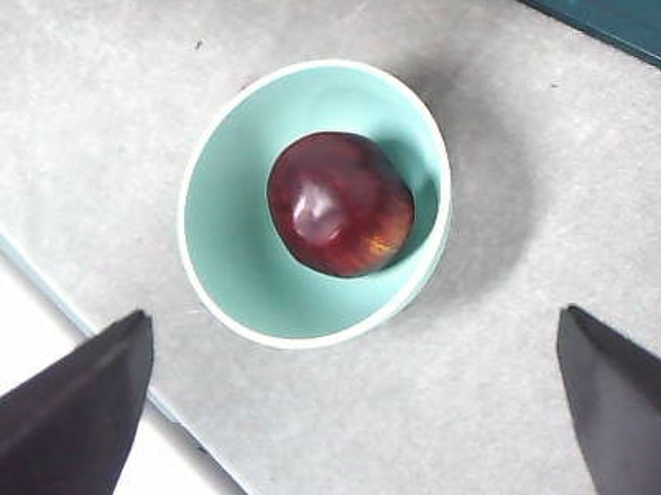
The plum seen at 339,203 less wide than 0.1m? Answer yes or no. -> yes
Find the depth of the plum seen at 339,203. -> The depth is 0.285m.
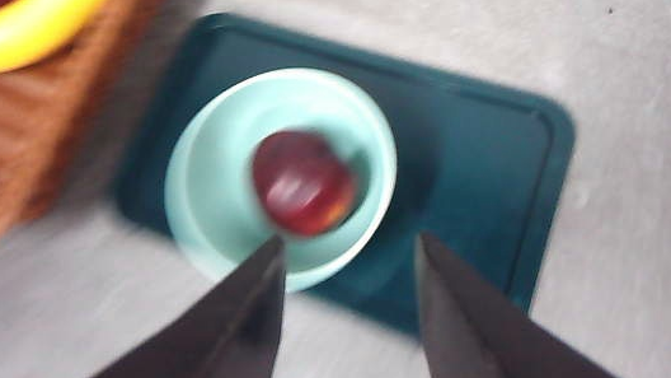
Find the depth of the basket seen at 8,131. -> The depth is 0.404m.
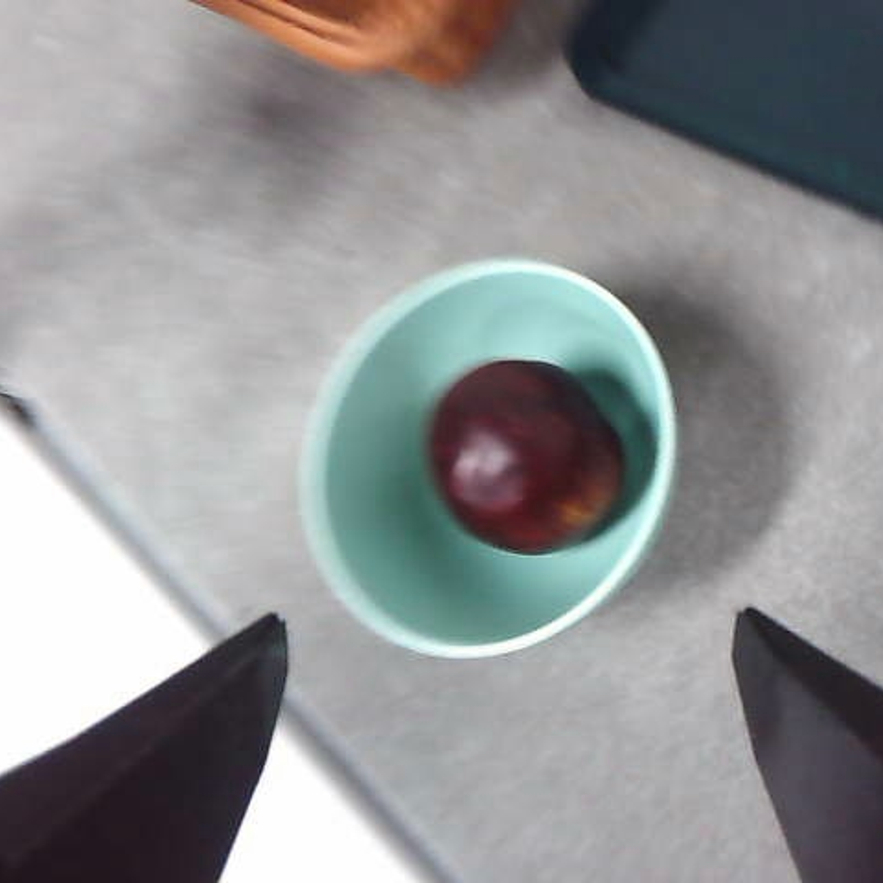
Find the depth of the plum seen at 527,457. -> The depth is 0.230m.
